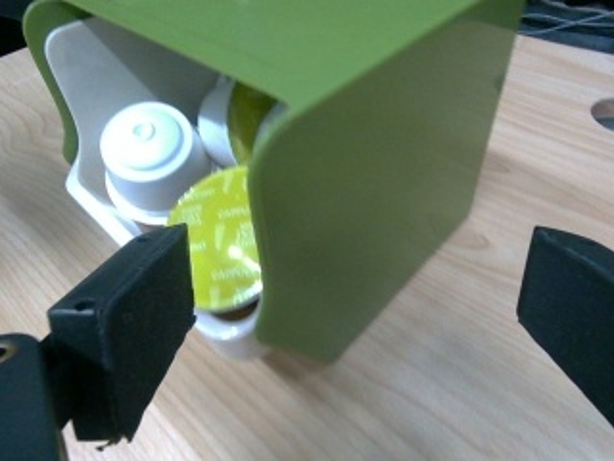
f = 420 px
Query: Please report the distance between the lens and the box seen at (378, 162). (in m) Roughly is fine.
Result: It's 0.13 m away.
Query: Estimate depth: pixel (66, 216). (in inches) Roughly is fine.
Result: About 11 in.
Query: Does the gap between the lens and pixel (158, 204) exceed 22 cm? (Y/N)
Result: N
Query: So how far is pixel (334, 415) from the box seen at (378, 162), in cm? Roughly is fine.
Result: ~11 cm
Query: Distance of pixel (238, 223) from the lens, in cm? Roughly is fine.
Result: Close to 14 cm.
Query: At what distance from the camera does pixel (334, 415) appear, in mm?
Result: Around 170 mm.
